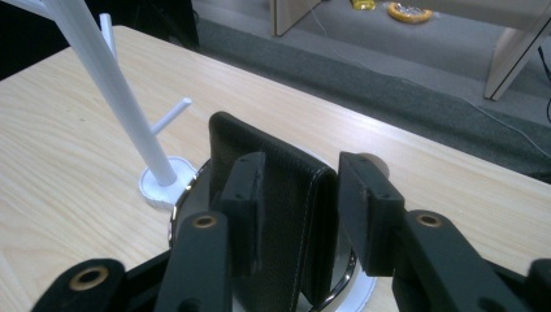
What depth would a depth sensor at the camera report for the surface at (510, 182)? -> ~31.3 centimeters.
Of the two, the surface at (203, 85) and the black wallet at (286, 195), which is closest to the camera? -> The black wallet at (286, 195).
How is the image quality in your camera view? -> Fairly clear but slightly soft and grainy
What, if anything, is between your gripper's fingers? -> A black leather-like wallet with pale stitching is between the fingers.
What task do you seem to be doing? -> Picking up or placing a wallet
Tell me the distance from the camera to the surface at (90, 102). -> ~40.7 centimeters.
